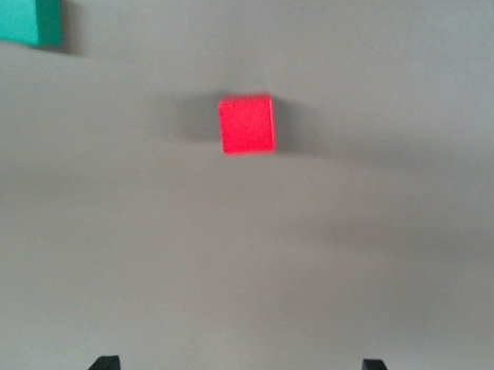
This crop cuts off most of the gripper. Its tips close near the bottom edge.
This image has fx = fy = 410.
To line the gripper up with the green cube at <21, 14>, it needs to move 22 centimetres to the left.
The separation between the fingertips and the red block at <247, 128> measures 29 centimetres.
Along where the gripper points, the separation between its tips and the green cube at <21, 14> is 24 centimetres.
